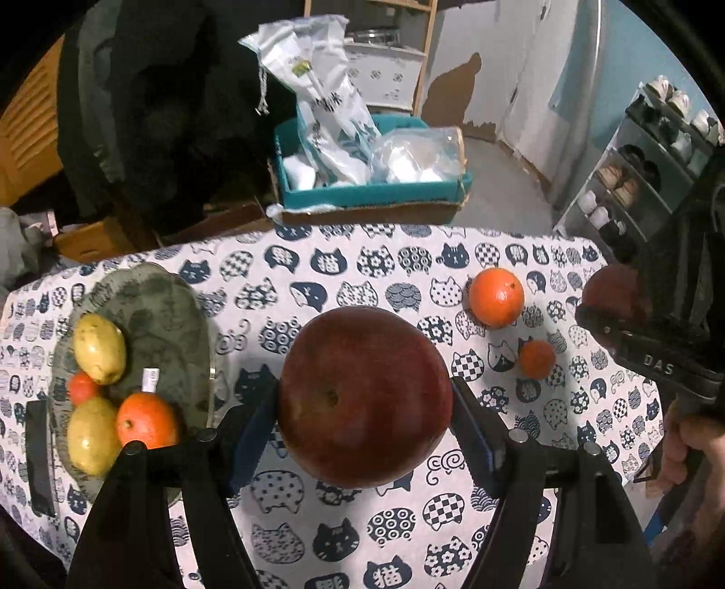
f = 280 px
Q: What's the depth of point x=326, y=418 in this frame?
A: 8.2 cm.
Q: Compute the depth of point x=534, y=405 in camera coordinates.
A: 25.5 cm.
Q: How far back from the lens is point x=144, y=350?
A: 23.0 cm.
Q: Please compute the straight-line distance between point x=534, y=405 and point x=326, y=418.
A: 28.0 cm.
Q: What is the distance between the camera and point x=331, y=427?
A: 8.0 cm.
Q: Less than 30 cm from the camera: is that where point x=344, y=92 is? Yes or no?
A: No.
